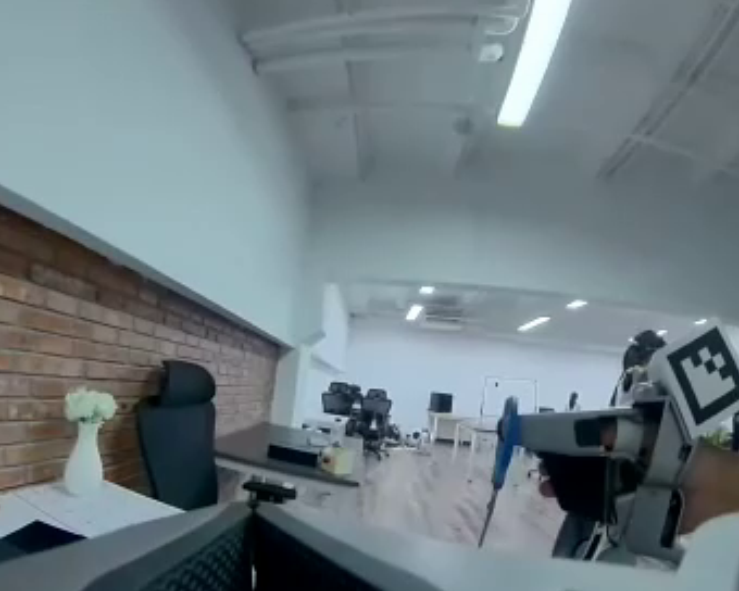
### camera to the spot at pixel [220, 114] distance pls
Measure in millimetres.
~1193mm.

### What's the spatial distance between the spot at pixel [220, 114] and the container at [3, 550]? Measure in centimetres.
~152.8cm.

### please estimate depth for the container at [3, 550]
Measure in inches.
~7.1in.

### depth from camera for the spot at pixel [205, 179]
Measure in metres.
~1.101m.

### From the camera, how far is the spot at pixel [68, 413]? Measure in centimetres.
~51.2cm.

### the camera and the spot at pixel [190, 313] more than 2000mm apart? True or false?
False.

